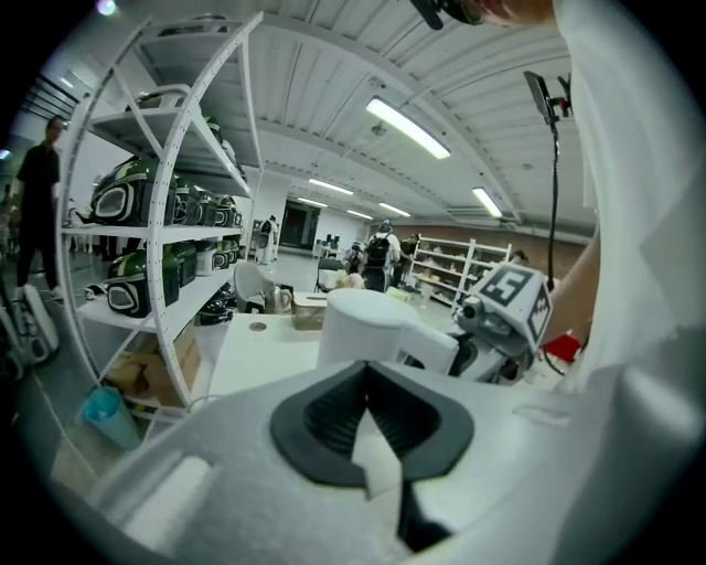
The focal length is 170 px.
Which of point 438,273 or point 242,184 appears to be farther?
point 438,273

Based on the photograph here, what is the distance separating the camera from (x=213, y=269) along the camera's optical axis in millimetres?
1150

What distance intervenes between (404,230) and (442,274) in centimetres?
238.4

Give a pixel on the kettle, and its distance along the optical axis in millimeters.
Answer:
(364,327), 181 millimeters

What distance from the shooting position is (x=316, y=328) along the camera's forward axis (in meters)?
0.578

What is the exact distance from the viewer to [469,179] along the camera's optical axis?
267.3 centimetres

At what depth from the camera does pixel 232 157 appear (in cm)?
99.0

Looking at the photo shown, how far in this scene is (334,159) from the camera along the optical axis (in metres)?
3.286

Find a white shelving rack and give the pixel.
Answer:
[156, 254]

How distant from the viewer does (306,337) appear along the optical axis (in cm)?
52.3

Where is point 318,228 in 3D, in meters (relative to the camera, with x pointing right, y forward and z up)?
(-1.404, 5.402, 1.752)

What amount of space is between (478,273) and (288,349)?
4818mm

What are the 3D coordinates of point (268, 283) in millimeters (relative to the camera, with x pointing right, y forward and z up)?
(-742, 1257, -19)

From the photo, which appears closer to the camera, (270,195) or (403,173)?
(403,173)

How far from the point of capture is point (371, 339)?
181 mm

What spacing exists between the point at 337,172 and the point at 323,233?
2072 mm

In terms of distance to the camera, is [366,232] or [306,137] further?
[366,232]

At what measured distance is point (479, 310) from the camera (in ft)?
0.552

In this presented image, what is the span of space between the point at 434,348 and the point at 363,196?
18.258ft
